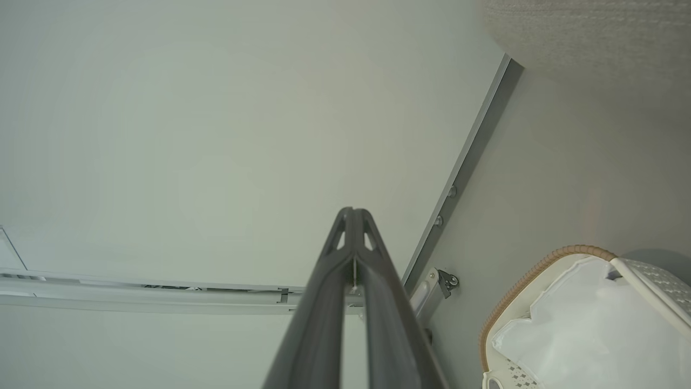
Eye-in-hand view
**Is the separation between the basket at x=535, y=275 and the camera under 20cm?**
No

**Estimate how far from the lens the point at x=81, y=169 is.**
57.0cm

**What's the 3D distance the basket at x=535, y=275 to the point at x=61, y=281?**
115.7cm

